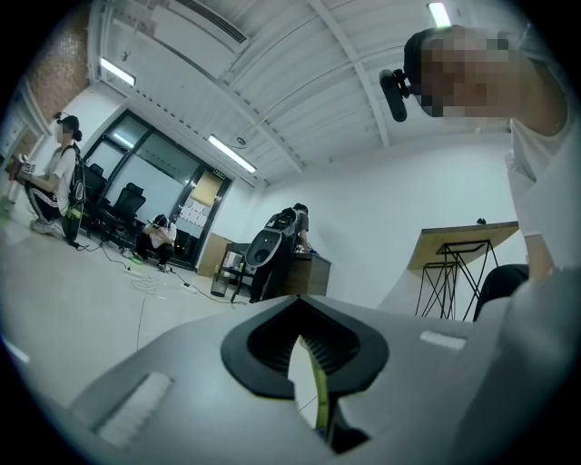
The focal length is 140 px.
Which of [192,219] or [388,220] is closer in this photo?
[388,220]

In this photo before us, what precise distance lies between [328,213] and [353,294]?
1.230 meters

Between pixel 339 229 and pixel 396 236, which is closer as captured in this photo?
pixel 396 236

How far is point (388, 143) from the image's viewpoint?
72.38 inches

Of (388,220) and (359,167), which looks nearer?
(388,220)

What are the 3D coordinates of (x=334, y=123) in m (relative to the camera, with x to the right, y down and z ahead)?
(0.693, -1.825, 1.957)

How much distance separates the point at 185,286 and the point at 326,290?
165.9 cm

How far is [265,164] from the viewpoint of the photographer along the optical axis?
10.559 ft

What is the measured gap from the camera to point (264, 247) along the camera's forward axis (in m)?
1.415

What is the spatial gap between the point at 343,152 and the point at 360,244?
192.3cm

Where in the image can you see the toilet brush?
[320,392]

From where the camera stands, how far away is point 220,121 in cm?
217.6

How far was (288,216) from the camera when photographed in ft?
5.218

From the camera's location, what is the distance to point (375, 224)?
1.589 m

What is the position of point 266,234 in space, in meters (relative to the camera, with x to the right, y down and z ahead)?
(-0.300, 0.051, 1.468)

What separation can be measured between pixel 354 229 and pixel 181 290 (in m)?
2.172

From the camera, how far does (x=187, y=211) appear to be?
267.3 centimetres

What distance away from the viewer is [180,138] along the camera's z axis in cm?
238.4
